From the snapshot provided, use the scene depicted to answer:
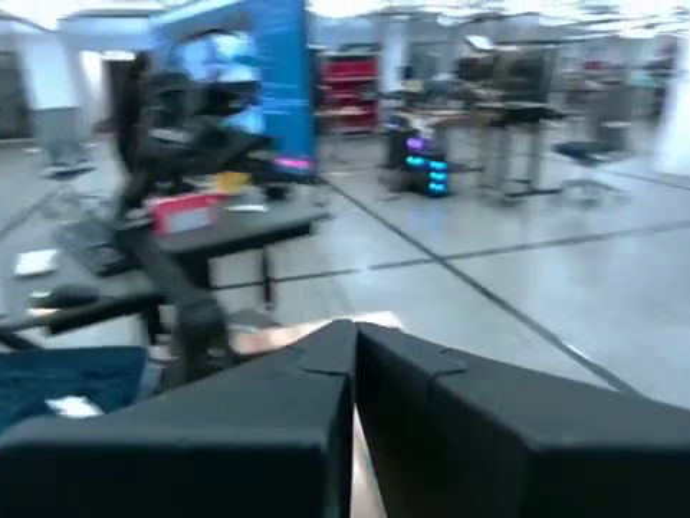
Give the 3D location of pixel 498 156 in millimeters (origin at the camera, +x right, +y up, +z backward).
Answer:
(1725, 1166, -5424)

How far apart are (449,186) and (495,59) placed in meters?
1.383

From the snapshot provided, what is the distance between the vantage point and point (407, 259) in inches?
144.90

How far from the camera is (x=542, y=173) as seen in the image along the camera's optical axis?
5606 mm

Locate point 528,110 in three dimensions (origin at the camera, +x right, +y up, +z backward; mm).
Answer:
(1876, 1532, -4936)

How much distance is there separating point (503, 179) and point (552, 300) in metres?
2.740

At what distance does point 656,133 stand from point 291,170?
579.9 cm

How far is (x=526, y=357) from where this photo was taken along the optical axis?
98.17 inches

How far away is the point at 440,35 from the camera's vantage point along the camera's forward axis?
515.1cm

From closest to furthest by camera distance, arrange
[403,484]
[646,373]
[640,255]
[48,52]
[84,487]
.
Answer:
[84,487]
[403,484]
[646,373]
[640,255]
[48,52]

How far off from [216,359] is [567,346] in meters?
2.327

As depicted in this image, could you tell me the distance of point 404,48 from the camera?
5241mm

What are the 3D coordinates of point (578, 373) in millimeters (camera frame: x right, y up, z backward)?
(1143, -563, -2367)

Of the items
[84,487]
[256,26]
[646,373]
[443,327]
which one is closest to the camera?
[84,487]

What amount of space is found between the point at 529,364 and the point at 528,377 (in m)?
2.593

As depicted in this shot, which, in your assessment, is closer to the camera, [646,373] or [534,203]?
[646,373]

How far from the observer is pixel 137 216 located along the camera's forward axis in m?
0.879

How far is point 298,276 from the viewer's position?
3353mm

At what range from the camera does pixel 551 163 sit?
229.61 inches

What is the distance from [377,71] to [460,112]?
41.76 inches

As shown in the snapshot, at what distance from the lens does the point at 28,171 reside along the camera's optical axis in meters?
5.236

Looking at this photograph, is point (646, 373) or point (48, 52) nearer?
point (646, 373)
